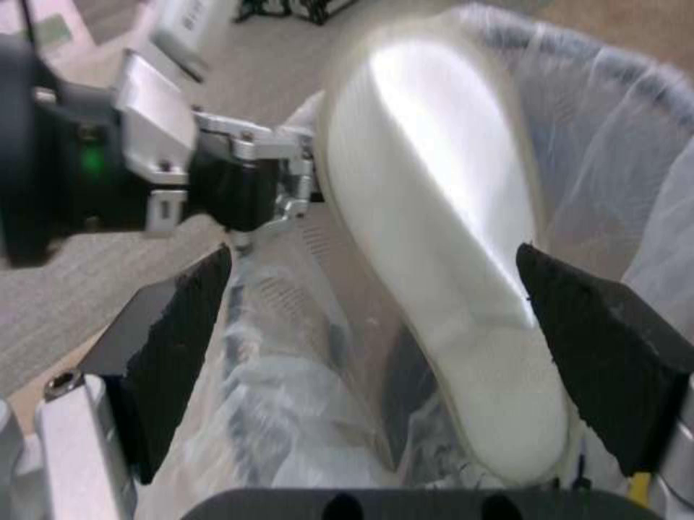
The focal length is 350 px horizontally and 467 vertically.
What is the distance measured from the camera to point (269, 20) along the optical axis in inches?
67.60

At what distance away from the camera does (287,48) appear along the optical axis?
57.71 inches

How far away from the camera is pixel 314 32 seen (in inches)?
59.12

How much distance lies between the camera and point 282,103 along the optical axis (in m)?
1.21

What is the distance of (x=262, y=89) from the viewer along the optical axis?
1309mm

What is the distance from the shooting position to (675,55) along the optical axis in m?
0.79

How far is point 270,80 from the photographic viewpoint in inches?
52.45
